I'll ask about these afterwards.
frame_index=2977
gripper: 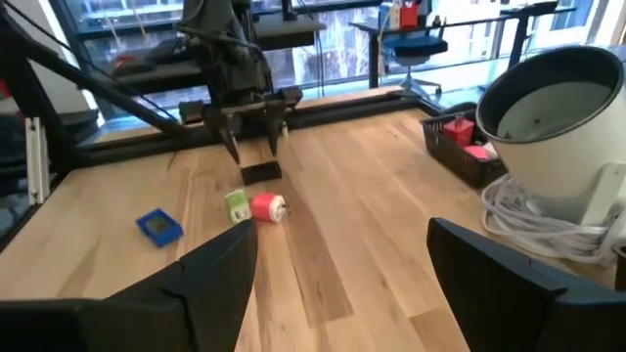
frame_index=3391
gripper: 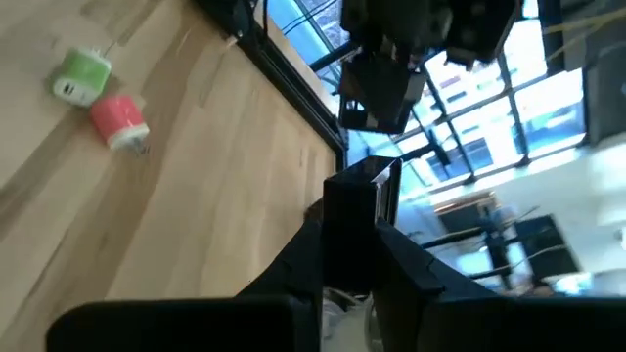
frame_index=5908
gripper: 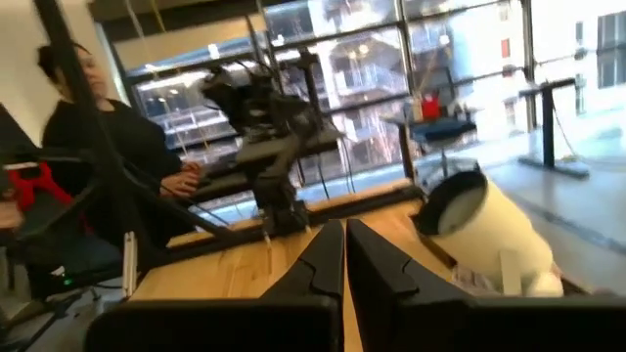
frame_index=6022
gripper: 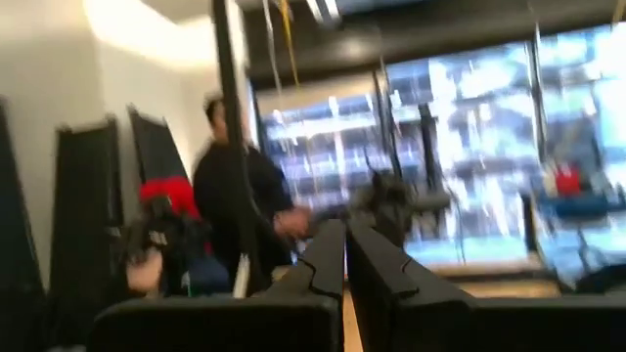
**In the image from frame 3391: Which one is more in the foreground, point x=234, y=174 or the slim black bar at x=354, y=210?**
the slim black bar at x=354, y=210

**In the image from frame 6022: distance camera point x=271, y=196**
about 156.2 cm

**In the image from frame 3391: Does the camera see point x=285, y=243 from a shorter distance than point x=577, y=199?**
yes

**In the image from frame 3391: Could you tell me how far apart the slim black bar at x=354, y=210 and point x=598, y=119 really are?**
about 474.5 cm

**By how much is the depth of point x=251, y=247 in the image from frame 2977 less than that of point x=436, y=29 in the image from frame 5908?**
357.3 cm

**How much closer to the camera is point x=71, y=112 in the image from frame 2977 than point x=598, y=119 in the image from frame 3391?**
67.3 cm

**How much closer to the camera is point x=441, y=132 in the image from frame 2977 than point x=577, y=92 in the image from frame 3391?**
302.8 cm

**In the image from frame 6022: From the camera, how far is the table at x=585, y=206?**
about 250.1 cm

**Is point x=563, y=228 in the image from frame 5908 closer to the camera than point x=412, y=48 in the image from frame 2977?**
yes

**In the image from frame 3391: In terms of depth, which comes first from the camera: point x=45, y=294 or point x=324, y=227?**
point x=324, y=227

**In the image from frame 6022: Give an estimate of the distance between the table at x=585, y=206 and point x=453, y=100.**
about 161.2 cm

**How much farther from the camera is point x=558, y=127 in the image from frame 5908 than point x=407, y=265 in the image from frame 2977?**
324.2 cm

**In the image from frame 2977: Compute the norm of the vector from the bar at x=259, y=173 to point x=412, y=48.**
about 276.7 cm

